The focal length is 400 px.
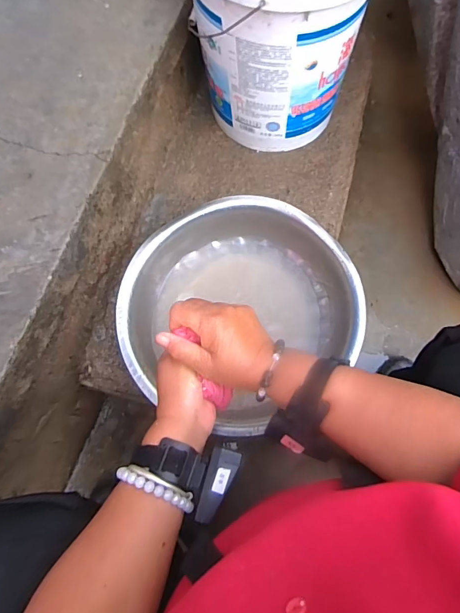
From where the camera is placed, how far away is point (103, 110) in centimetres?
57.3

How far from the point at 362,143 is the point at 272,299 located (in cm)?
56.6

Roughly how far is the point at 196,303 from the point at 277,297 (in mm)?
268

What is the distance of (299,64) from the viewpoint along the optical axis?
572mm

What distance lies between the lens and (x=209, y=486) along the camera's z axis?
15.52 inches

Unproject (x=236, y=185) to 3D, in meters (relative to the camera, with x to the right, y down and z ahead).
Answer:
(0.014, -0.243, 0.770)

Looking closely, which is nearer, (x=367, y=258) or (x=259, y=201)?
(x=259, y=201)

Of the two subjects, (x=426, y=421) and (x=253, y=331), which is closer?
(x=426, y=421)

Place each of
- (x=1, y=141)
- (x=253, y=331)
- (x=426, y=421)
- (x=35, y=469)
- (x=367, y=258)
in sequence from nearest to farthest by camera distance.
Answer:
1. (x=426, y=421)
2. (x=253, y=331)
3. (x=1, y=141)
4. (x=35, y=469)
5. (x=367, y=258)

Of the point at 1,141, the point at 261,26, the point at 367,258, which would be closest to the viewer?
the point at 261,26

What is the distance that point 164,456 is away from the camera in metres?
0.389

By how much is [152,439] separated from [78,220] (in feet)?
0.984

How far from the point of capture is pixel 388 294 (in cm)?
84.4

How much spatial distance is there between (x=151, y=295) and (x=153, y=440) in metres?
0.296

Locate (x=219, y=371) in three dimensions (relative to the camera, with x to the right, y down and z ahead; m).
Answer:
(-0.008, 0.062, 0.402)

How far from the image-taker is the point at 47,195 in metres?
0.535

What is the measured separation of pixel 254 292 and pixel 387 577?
0.484 m

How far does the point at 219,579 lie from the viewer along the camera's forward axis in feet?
0.890

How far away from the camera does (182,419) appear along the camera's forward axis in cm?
41.1

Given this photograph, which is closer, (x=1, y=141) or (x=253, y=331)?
(x=253, y=331)

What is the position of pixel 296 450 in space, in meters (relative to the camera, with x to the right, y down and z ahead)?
(0.070, 0.147, 0.418)

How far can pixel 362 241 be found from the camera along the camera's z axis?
0.883m

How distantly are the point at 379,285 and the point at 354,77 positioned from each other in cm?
47.3
